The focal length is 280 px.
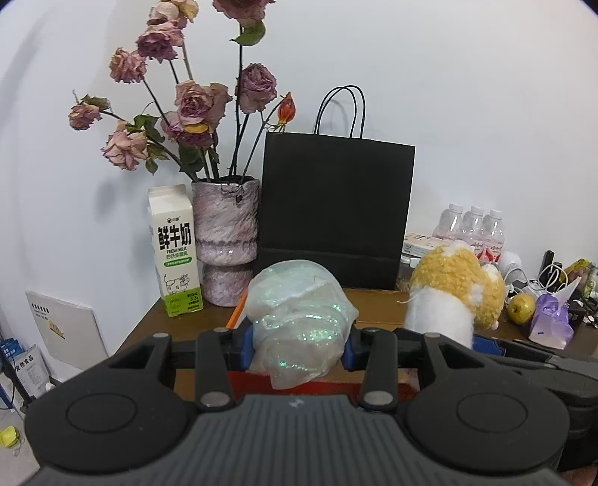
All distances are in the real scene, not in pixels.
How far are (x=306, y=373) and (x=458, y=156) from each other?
0.60 metres

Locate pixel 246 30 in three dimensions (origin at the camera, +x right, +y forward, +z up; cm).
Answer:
(-6.3, 25.9, 26.6)

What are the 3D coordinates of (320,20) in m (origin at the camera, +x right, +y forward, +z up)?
(0.048, 0.436, 0.477)

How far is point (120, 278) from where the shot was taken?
2.131ft

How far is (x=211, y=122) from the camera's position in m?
0.35

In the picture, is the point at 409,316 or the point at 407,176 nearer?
the point at 409,316

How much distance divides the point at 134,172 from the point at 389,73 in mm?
607

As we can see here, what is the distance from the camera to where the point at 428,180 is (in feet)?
1.79

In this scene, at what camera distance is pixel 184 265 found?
0.46m

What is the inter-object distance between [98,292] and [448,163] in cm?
99.0

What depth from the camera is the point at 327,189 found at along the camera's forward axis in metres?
0.45

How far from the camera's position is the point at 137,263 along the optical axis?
0.63 metres

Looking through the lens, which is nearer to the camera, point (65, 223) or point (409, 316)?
point (409, 316)

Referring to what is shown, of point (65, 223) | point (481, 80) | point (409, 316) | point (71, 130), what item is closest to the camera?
point (409, 316)

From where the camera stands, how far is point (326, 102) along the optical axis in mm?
498

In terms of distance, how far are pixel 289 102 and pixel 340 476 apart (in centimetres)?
35.5

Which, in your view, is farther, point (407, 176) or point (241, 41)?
point (407, 176)

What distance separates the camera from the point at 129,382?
0.06 meters

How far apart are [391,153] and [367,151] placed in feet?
0.13

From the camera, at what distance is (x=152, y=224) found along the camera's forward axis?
1.353 feet

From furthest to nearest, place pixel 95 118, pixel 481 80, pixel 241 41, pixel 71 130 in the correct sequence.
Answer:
1. pixel 71 130
2. pixel 481 80
3. pixel 95 118
4. pixel 241 41

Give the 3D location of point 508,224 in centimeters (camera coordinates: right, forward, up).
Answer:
(53.7, 56.4, 6.5)

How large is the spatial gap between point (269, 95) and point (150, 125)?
22.5 cm
